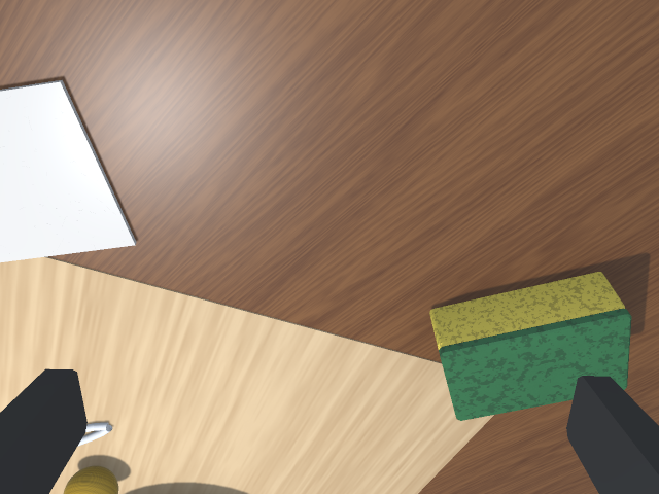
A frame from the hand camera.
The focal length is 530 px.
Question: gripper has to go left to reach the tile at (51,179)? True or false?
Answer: true

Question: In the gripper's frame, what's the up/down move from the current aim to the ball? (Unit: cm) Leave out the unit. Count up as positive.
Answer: -21.7

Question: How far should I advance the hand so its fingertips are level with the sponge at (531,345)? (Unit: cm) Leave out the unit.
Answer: 13.8

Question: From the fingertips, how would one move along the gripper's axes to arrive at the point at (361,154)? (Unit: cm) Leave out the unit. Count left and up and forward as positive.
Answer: -1.5, 2.2, 14.7

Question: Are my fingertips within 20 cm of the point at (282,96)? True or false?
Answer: true

